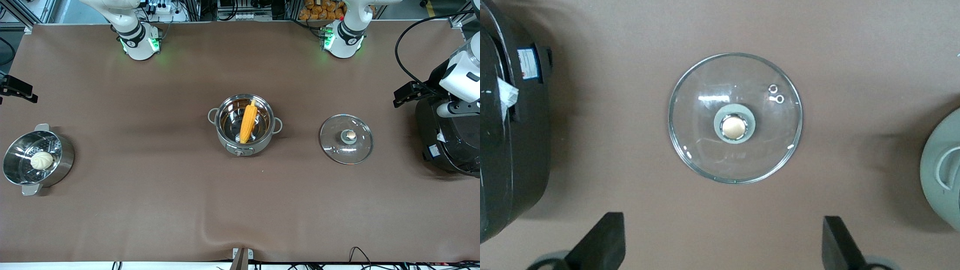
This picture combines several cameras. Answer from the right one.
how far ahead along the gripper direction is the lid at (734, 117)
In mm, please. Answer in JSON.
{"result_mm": 405}

